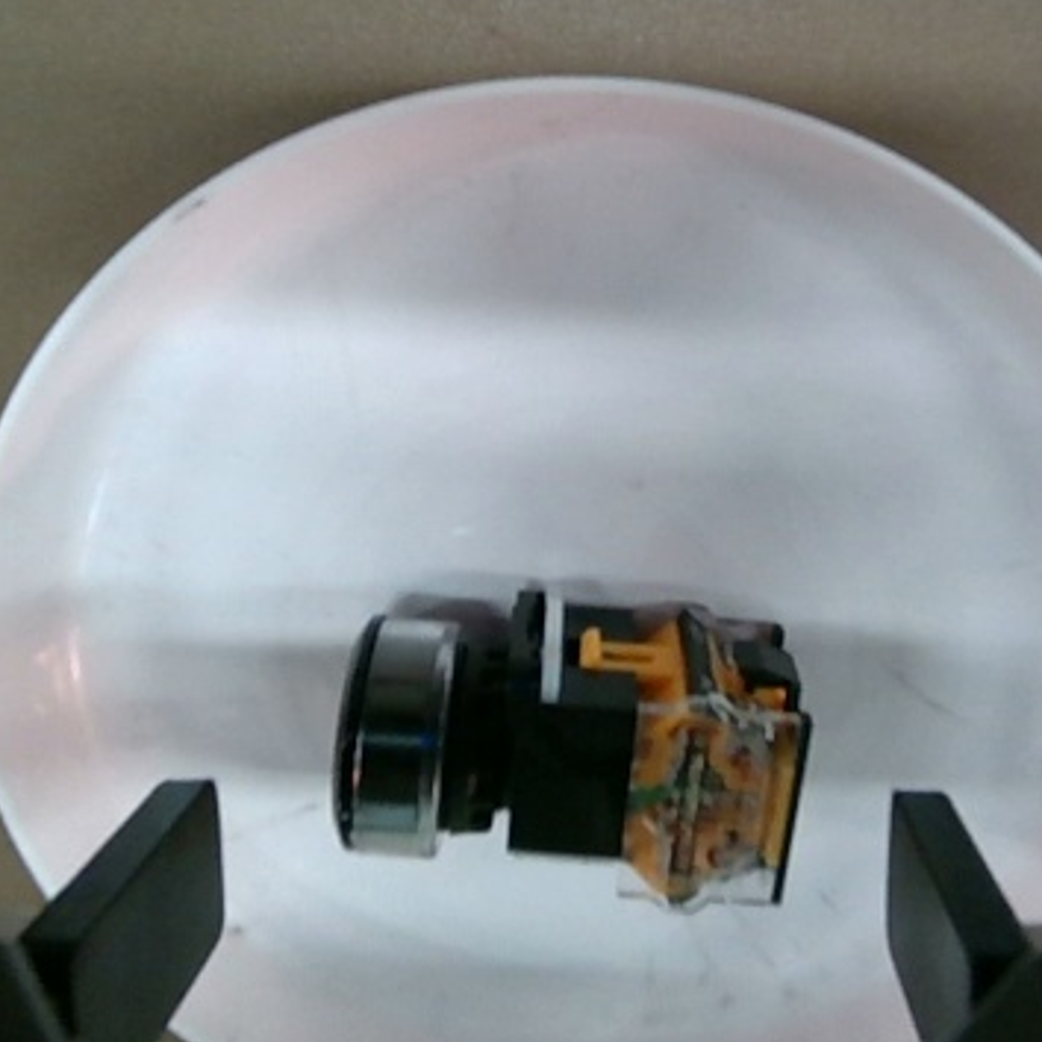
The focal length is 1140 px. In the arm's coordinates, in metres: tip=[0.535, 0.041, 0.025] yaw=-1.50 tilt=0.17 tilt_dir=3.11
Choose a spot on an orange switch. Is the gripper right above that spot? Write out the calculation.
Orange switch: pixel (575, 757)
Spot straight below the gripper: (565, 816)
Error right in the image ≈ 0.002 m
Error up in the image ≈ 0.011 m
Image right, in the arm's axes = (cos(yaw), sin(yaw)) = (cos(-1.50), sin(-1.50)) = (0.071, -0.997)
Image up, in the arm's axes = (-sin(yaw), cos(yaw)) = (0.997, 0.071)
Move = error right × image right + error up × image up = 0.002 × (0.071, -0.997) + 0.011 × (0.997, 0.071) = (0.011, -0.001) m
New position = tip + move = (0.535, 0.041) + (0.011, -0.001) = (0.546, 0.040) m
Distance to move = √(0.011² + (-0.001)²) = 0.011 m
Lined up (within 0.02 m)? 0.011 < 0.02, so yes
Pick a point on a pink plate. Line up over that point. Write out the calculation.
Pink plate: pixel (575, 369)
Spot straight below the gripper: (565, 816)
Error right in the image ≈ 0.002 m
Error up in the image ≈ 0.059 m
Image right, in the arm's axes = (cos(yaw), sin(yaw)) = (cos(-1.50), sin(-1.50)) = (0.071, -0.997)
Image up, in the arm's axes = (-sin(yaw), cos(yaw)) = (0.997, 0.071)
Move = error right × image right + error up × image up = 0.002 × (0.071, -0.997) + 0.059 × (0.997, 0.071) = (0.059, 0.002) m
New position = tip + move = (0.535, 0.041) + (0.059, 0.002) = (0.594, 0.043) m
Distance to move = √(0.059² + 0.002²) = 0.059 m
Lined up before moving (within 0.02 m)? 0.059 ≥ 0.02, so no
